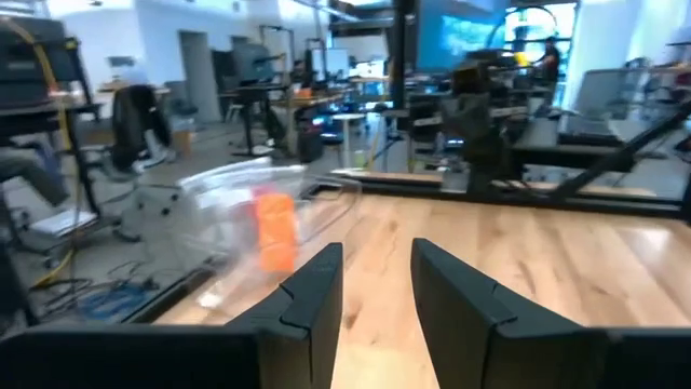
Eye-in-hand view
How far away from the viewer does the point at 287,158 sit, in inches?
188.7 in
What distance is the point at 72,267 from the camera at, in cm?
233.2 cm
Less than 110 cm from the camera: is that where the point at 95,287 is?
Nope
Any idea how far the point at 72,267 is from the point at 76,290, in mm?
356 mm
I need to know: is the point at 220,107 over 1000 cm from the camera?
Nope
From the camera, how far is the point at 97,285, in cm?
210.4 cm
